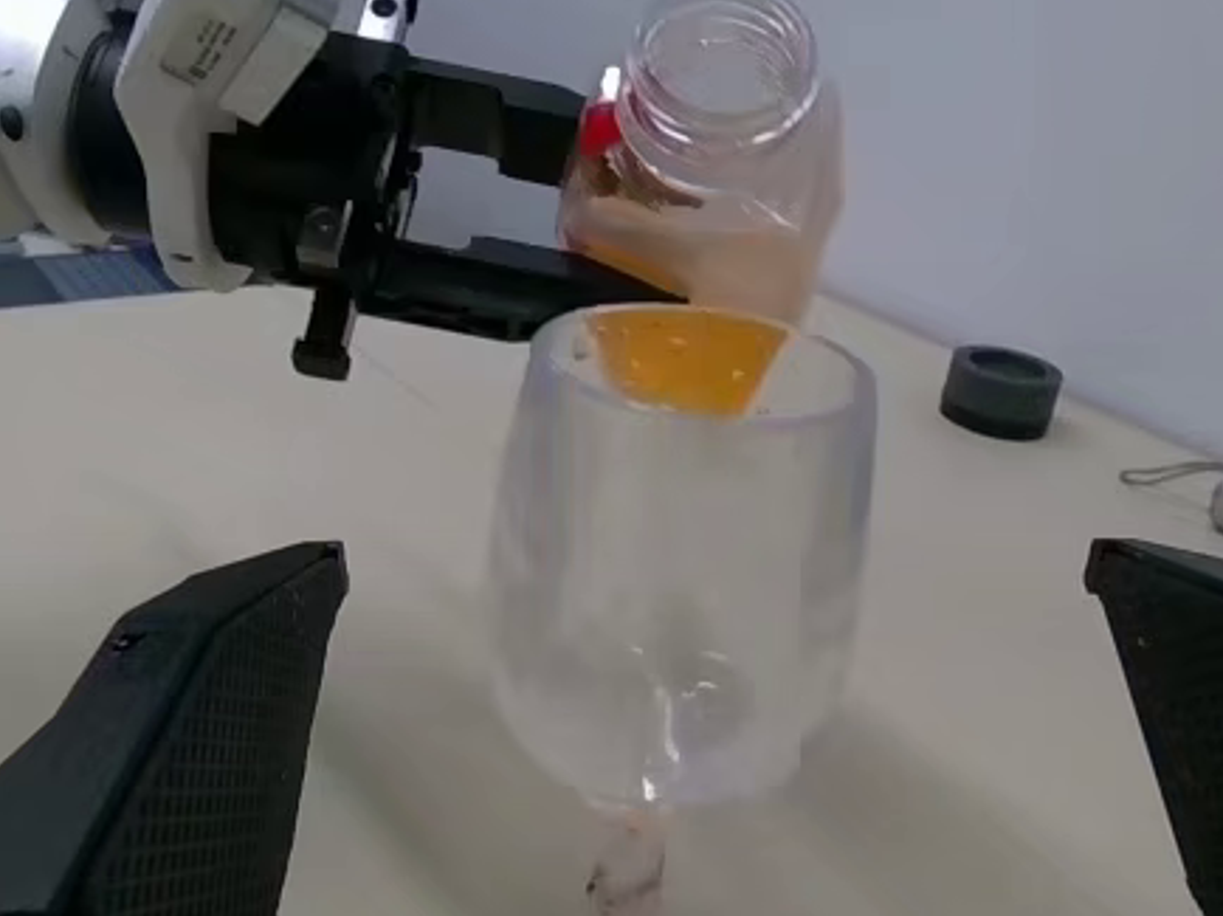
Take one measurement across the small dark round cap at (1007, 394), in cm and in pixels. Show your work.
Real size ~ 6.2 cm
Edge pixels: (946, 377), (1052, 408)
Size in the image = sqrt((1052 - 946)**2 + (408 - 377)**2) = 110 px
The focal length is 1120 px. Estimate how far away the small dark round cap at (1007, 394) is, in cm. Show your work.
Distance = focal length * real size / size in the image = 1120 * 6.2 / 110 = 63.1 cm
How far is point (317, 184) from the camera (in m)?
0.24
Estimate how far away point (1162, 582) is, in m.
0.09
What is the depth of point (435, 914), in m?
0.29
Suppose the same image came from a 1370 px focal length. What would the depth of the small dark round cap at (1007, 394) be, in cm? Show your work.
Distance = focal length * real size / size in the image = 1370 * 6.2 / 110 = 77.2 cm
